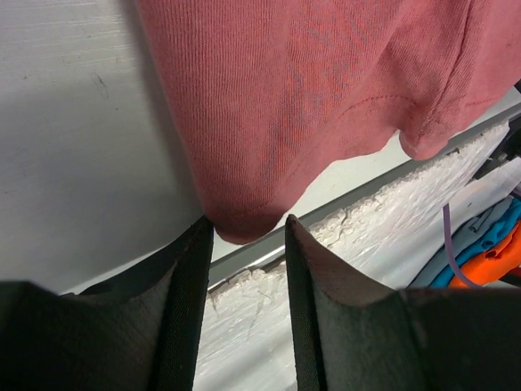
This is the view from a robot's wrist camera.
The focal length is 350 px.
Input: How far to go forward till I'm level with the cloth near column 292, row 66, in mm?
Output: 12 mm
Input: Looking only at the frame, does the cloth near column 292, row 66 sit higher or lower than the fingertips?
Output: higher
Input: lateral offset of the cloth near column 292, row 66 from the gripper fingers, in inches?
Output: 0.7 in right
